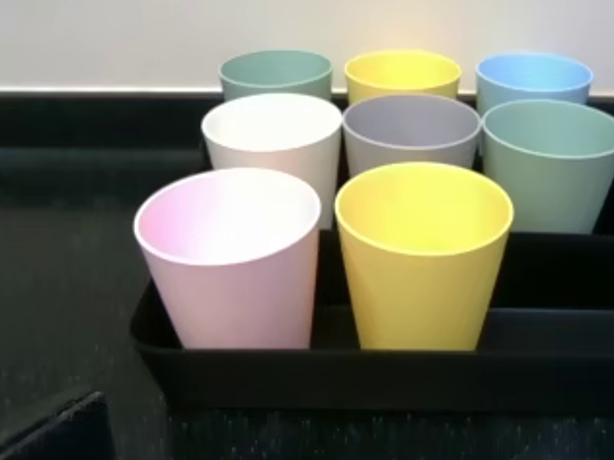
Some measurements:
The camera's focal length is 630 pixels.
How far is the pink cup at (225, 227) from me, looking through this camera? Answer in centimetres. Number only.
29.3
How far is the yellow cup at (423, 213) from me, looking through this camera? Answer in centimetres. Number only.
30.3
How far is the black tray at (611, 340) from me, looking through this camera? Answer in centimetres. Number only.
32.4
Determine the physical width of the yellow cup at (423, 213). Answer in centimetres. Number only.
6.3
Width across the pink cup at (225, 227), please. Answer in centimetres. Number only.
6.8
